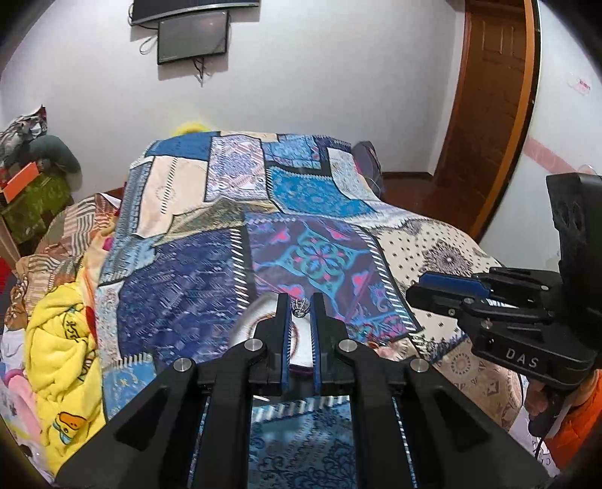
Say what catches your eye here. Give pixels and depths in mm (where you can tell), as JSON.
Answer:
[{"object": "wooden door", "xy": [485, 93]}, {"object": "white plate", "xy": [248, 319], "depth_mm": 224}, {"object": "yellow blanket", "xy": [60, 346]}, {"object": "small silver ring", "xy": [300, 305]}]

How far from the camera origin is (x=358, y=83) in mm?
1302

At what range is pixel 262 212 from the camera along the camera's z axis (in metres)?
0.413

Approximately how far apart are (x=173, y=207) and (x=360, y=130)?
1.524 metres

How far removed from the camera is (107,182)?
3.686 feet

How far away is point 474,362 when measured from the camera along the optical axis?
20.5 cm

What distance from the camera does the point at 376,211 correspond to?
587 millimetres

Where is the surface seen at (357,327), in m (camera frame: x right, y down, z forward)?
(0.069, 0.105, 0.268)

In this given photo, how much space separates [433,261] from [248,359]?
0.360 metres

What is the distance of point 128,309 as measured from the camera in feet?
0.782

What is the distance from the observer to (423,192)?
1.917 meters

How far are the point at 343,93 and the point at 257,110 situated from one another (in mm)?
601

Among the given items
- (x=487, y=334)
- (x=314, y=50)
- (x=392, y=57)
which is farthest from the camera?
(x=392, y=57)

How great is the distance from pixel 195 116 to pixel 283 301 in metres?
1.444

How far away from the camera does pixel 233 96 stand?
1146 mm

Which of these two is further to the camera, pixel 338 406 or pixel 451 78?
pixel 451 78

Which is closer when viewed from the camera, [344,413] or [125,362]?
[344,413]

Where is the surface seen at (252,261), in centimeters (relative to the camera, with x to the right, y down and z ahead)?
(-6.7, 2.6, 30.5)
